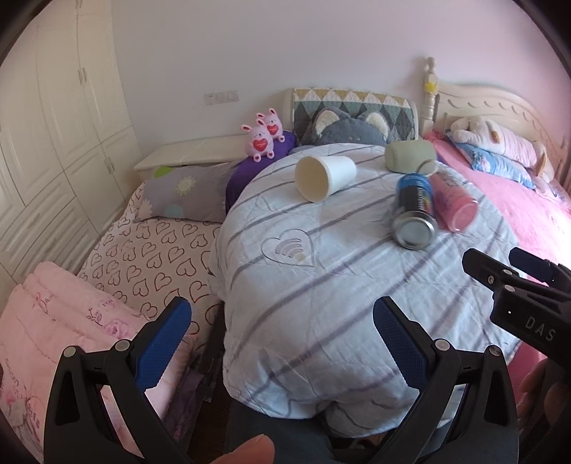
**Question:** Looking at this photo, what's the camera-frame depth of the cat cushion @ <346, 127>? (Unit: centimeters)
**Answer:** about 90.5cm

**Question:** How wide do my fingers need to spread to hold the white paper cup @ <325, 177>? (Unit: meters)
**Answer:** about 0.065m

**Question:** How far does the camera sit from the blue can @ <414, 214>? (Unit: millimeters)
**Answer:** about 229mm

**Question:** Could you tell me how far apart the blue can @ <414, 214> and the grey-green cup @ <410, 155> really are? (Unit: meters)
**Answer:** about 0.221m

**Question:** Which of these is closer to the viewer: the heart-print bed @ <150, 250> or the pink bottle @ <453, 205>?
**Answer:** the pink bottle

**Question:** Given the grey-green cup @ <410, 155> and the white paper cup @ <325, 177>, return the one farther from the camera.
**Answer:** the grey-green cup

